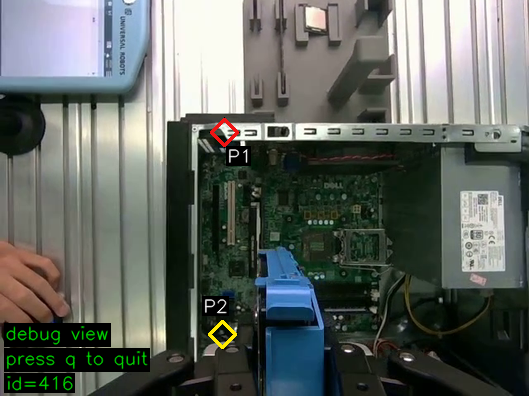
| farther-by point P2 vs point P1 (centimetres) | 11 |
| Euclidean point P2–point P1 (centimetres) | 25 |
